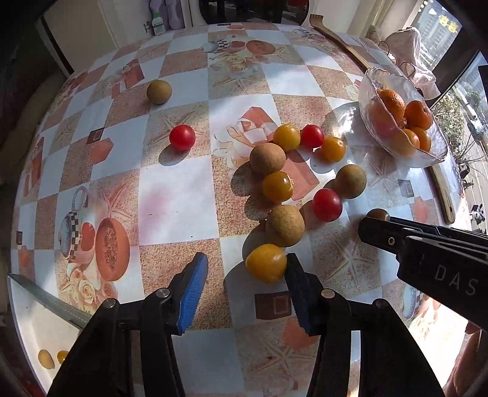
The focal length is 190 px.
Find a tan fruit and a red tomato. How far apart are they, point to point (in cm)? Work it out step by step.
Tan fruit: at (285, 225), depth ≈ 11.1 cm
Red tomato: at (326, 203), depth ≈ 12.0 cm
Difference in the image plane ≈ 3.4 cm
Depth difference = 12.0 − 11.1 = 0.9 cm
Total distance = √(difference in the image plane² + depth difference²) = √(3.4² + 0.9²) = 3.5 cm
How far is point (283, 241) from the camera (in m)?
0.114
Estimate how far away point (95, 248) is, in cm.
12.3
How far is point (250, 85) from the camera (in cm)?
16.8
